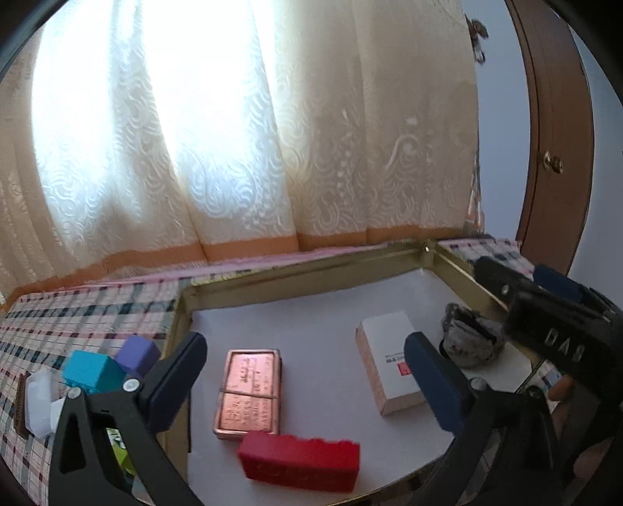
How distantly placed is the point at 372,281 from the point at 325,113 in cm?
21.3

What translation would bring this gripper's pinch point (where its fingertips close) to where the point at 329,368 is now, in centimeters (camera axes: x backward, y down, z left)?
(-4.6, 4.6, -2.0)

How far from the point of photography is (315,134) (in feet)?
0.870

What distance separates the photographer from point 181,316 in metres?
0.187

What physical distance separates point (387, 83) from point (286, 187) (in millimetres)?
197

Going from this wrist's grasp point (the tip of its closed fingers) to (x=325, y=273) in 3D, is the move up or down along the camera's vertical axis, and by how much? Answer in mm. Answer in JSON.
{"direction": "up", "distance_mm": 27}

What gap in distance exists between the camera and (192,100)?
208 mm

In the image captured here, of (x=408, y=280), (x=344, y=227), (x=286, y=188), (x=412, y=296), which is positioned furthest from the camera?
(x=344, y=227)

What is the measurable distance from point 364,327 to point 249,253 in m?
0.218

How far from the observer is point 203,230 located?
1.039 feet

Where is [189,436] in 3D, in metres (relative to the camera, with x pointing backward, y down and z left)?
(-0.123, 0.121, 0.083)

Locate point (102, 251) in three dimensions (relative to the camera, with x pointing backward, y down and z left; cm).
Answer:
(-31.1, -2.6, 35.9)

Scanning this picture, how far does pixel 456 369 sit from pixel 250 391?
0.421 ft

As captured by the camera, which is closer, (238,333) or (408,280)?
(238,333)

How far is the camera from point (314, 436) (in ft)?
0.419

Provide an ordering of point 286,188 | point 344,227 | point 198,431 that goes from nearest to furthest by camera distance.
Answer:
point 198,431, point 286,188, point 344,227

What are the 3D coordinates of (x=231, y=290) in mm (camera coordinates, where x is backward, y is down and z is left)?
(-226, 24, 72)

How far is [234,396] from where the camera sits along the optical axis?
140 mm

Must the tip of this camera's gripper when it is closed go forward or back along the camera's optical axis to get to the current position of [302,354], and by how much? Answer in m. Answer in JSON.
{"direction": "forward", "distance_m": 0.059}

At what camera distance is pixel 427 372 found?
0.255ft

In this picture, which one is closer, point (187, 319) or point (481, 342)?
point (481, 342)

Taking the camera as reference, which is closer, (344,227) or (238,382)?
(238,382)

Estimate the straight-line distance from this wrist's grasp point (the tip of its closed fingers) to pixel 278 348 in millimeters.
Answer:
78

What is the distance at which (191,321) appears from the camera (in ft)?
0.688

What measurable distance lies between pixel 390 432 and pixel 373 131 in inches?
12.60

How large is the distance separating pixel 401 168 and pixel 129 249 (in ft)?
1.462

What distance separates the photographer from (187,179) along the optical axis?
26.9 cm
